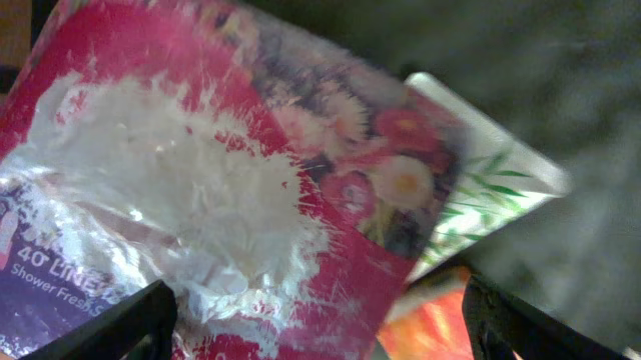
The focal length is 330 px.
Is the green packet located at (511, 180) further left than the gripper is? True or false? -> False.
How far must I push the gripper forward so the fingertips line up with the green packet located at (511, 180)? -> About 2.5 in.
